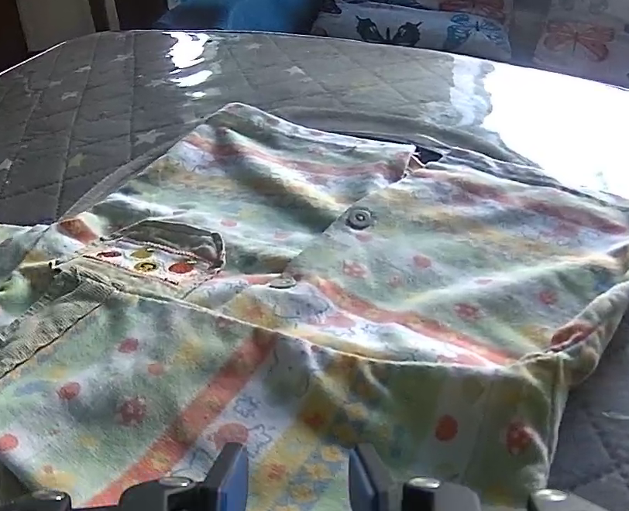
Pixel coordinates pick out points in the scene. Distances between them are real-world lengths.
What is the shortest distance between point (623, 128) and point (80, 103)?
50.5cm

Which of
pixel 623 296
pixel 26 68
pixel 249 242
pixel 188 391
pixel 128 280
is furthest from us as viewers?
pixel 26 68

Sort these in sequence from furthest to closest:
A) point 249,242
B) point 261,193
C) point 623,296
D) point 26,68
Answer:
point 26,68 > point 261,193 > point 249,242 > point 623,296

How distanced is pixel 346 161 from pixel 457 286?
5.49 inches

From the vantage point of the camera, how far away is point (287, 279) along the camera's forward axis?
278 millimetres

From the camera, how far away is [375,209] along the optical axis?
322mm

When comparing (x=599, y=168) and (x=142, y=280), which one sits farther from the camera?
(x=599, y=168)

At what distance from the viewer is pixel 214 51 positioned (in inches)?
24.56

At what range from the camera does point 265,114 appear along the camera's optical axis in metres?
0.429

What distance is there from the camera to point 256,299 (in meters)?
0.254

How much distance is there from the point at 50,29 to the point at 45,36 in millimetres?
70

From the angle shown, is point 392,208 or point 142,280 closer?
point 142,280

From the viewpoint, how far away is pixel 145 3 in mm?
2679

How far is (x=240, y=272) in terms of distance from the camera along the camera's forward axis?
0.286 meters

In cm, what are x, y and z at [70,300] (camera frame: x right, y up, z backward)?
(-11.4, -1.9, -25.0)

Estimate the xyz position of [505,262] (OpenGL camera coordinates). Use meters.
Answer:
(0.099, -0.002, -0.287)

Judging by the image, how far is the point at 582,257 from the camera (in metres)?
0.282

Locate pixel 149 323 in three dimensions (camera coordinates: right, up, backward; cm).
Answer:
(-6.9, -2.7, -23.1)

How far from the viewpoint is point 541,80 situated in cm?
50.7

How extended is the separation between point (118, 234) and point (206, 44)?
41.5 centimetres

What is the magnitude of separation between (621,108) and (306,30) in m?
1.466

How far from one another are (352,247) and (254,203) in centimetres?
7.9

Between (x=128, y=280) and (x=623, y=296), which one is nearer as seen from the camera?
(x=623, y=296)
